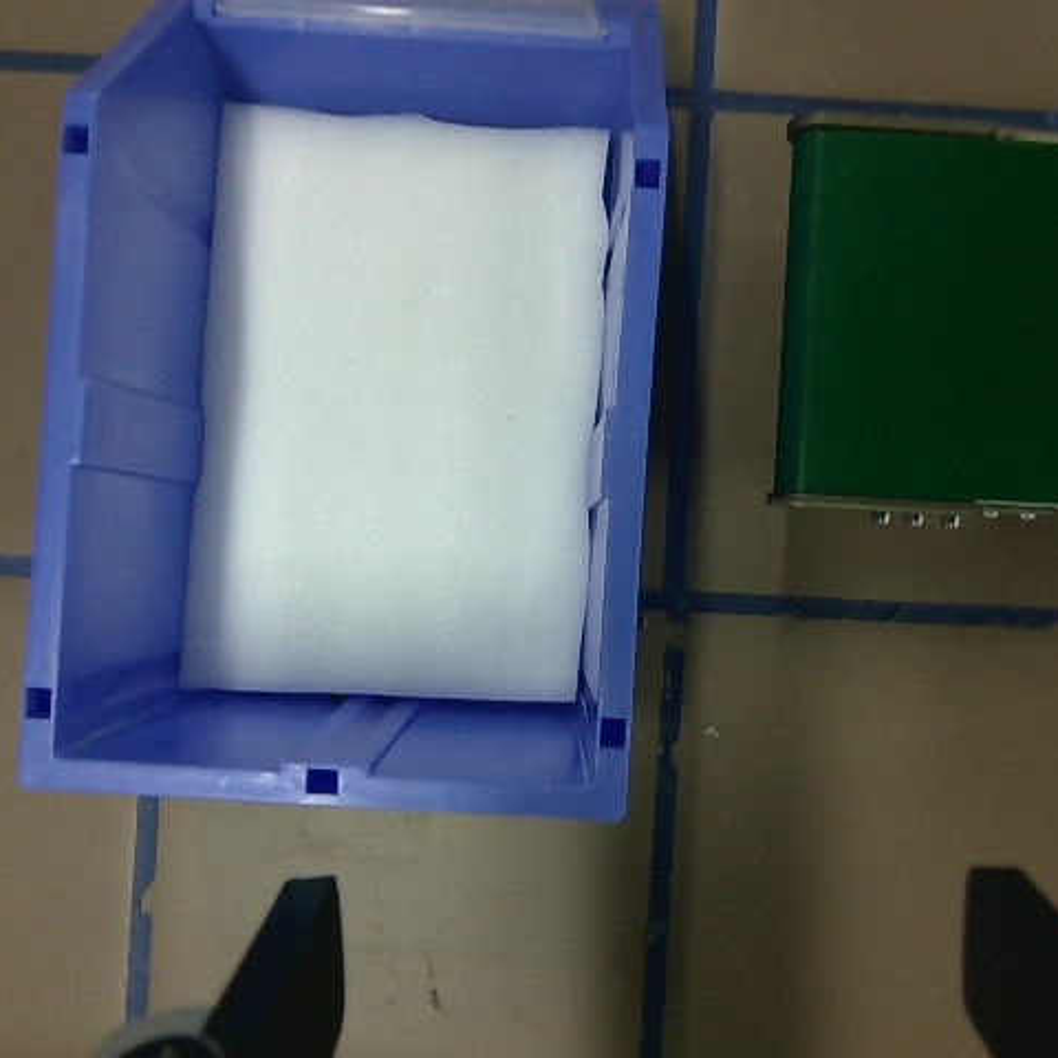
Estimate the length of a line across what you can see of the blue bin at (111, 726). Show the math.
True size ≈ 19.9 cm
Edge pixels: (50, 376), (646, 413)
Apparent size = √((646 − 50)² + (413 − 376)²) = 597 px
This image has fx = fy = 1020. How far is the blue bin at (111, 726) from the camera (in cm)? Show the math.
Distance = focal length × true size ÷ apparent size = 1020 × 19.9 ÷ 597 = 34.0 cm
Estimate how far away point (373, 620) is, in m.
0.444
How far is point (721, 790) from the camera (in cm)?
47.9
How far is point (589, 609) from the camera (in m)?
0.416
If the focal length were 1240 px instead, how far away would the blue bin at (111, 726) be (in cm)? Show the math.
Distance = focal length × true size ÷ apparent size = 1240 × 19.9 ÷ 597 = 41.3 cm
